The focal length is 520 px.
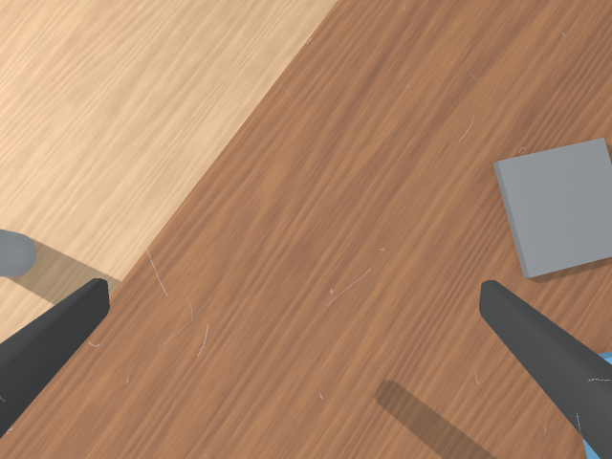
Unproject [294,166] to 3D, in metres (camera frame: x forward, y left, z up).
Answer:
(0.217, 0.005, 0.026)

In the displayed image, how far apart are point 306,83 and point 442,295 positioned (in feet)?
0.348

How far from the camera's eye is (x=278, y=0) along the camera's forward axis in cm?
118.5

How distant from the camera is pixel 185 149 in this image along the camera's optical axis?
1125mm

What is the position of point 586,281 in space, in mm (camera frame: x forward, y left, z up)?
(228, -122, -23)

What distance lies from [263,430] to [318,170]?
4.20 inches

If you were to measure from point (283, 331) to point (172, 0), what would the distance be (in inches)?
44.40

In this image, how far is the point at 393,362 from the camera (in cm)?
21.4

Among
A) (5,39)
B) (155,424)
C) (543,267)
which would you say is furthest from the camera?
(5,39)

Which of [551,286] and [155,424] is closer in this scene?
[155,424]

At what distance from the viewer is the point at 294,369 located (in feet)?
0.685

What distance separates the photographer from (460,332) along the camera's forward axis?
0.219 m

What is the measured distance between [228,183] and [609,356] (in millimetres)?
174

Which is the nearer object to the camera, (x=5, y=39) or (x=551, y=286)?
(x=551, y=286)

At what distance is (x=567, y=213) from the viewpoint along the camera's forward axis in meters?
0.225

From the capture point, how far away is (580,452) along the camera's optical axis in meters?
0.220

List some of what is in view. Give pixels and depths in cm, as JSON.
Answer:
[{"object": "tile", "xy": [558, 206], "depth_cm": 22.5}]

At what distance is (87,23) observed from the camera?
1.127 meters
